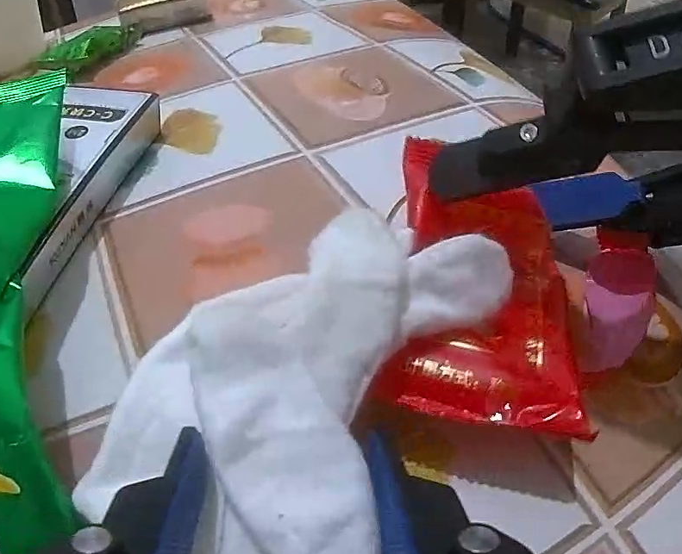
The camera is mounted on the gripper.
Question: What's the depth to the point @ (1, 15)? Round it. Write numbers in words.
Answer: thirty-one centimetres

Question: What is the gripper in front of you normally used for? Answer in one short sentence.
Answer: It is normally used for grasping and holding objects.

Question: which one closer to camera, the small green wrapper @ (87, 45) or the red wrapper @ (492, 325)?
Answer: the red wrapper

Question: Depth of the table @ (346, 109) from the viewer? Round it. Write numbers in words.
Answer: twenty-seven centimetres

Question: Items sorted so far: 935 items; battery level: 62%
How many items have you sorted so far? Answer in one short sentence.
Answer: I have sorted 935 items so far.

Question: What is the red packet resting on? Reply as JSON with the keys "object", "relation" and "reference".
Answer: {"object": "red packet", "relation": "on", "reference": "table"}

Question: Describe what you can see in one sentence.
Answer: A crumpled white cloth item lies between blue-lined gripper jaws on a table with a patterned cover, with a red packet, shiny green packaging, a white box and a pink object around it, and another gripper reaching in from the right.

